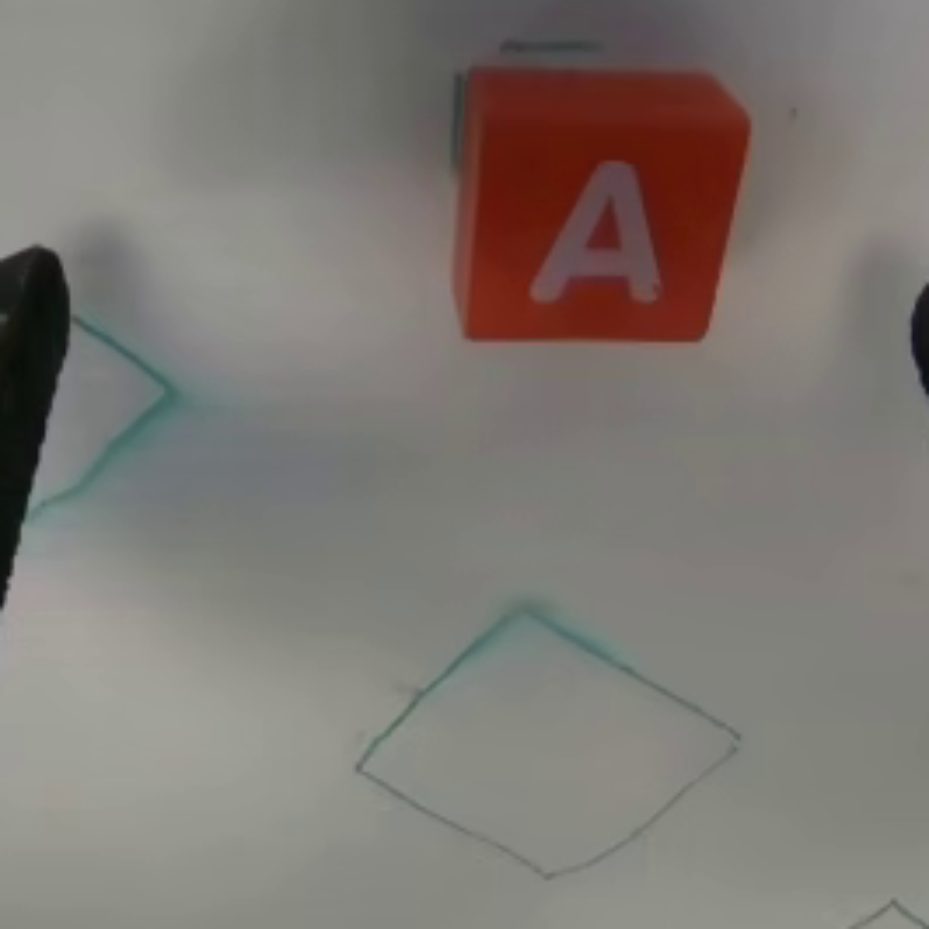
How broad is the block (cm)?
3.1
